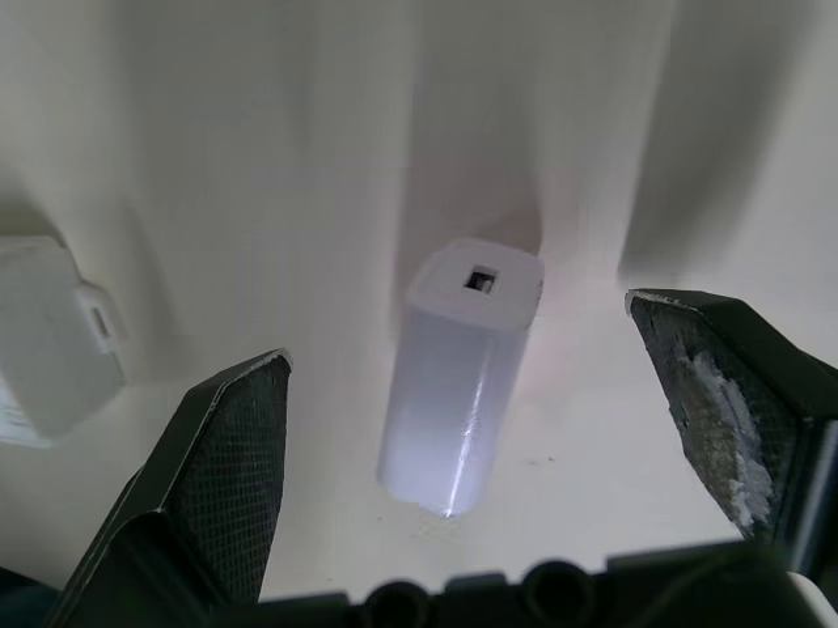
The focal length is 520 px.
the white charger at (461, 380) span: 5.5 cm
